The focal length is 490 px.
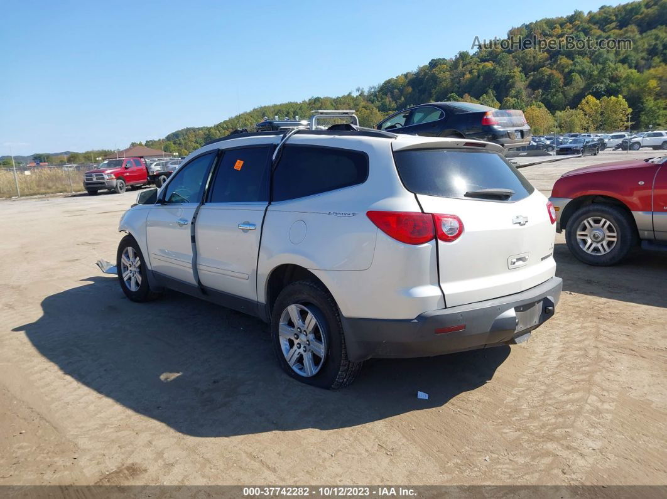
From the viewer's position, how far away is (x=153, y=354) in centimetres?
442

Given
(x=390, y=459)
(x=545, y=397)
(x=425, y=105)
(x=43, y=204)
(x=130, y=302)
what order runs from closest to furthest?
(x=390, y=459) → (x=545, y=397) → (x=130, y=302) → (x=425, y=105) → (x=43, y=204)

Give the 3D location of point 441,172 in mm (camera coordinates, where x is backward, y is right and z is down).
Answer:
(-3377, 740, -528)

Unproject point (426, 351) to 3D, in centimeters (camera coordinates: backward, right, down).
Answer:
(-316, 59, 65)

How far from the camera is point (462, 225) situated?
10.4ft

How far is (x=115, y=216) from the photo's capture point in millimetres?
15648

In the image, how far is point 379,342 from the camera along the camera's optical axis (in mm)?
3221

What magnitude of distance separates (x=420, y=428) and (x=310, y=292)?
1.16 meters

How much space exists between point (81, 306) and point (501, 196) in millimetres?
5022

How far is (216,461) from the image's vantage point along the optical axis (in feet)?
9.34

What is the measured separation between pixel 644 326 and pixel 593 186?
2.61 metres

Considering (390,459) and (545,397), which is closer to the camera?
(390,459)

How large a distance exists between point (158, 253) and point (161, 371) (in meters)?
1.72

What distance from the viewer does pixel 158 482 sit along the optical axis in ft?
8.80

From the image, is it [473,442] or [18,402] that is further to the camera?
[18,402]

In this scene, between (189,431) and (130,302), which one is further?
(130,302)

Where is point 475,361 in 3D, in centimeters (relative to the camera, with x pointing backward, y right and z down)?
(-405, 116, 92)

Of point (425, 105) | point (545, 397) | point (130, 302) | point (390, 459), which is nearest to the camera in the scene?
point (390, 459)

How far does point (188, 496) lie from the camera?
256 cm

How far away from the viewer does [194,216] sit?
4.80m

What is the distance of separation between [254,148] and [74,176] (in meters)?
35.7

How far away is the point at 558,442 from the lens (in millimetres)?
2910

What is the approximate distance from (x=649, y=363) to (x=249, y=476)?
10.4ft
